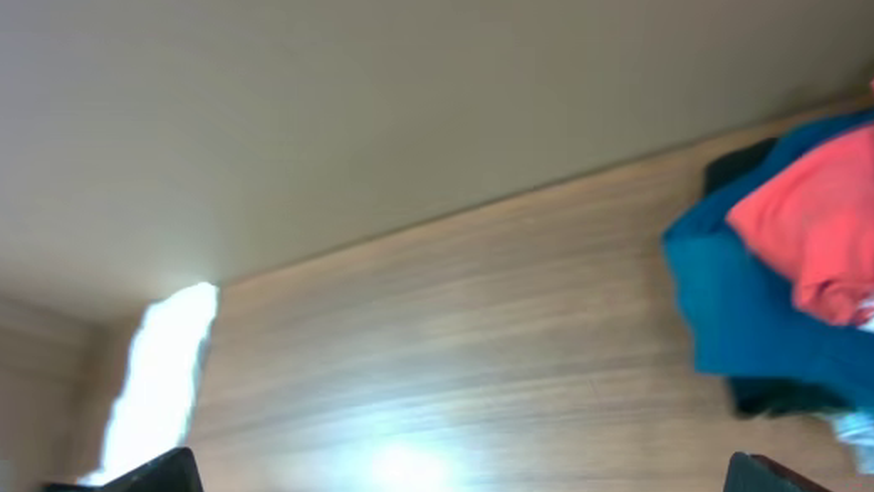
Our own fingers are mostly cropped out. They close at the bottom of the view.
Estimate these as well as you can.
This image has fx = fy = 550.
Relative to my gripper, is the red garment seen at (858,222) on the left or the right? Right!
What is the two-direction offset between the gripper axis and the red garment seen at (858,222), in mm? 250 millimeters right / 43 millimeters down.
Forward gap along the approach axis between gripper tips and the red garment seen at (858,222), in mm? 267 millimeters forward.
